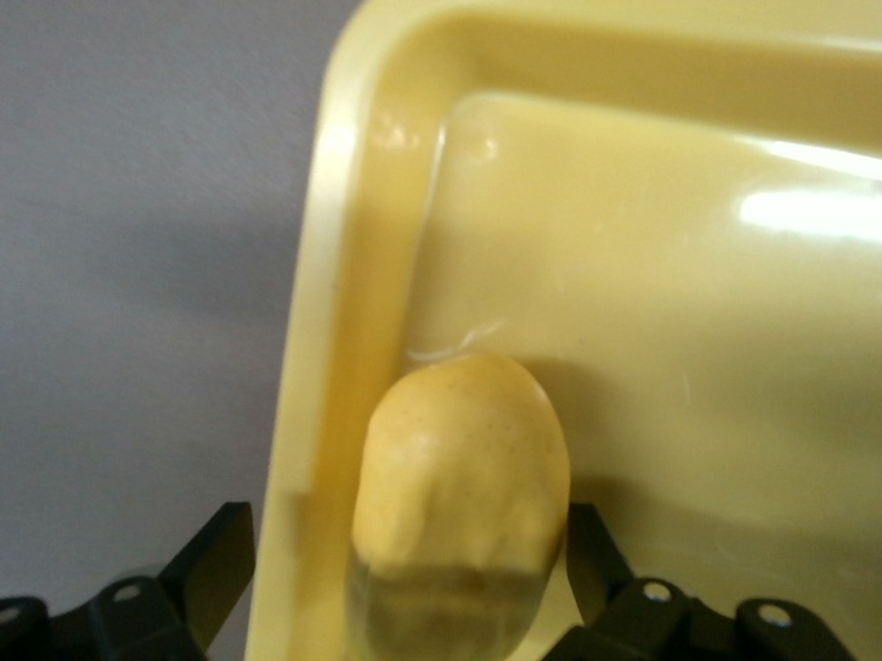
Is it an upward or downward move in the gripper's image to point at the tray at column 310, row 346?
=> up
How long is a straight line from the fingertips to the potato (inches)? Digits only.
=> 1.7
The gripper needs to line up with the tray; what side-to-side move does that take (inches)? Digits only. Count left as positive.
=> +1.2
